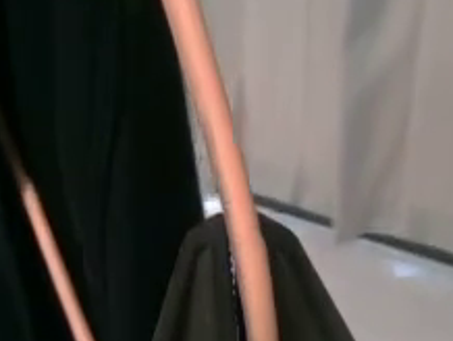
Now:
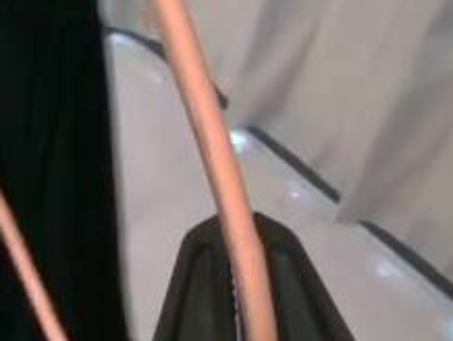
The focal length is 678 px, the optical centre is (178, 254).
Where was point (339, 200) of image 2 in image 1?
[331, 224]
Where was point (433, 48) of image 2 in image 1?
[357, 56]
